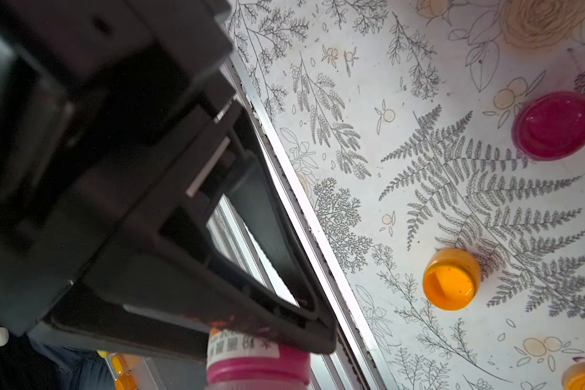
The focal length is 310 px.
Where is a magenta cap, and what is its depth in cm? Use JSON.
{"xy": [554, 124], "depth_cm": 15.9}
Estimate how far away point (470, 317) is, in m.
0.234
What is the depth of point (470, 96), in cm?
20.0
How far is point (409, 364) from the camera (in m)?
0.273
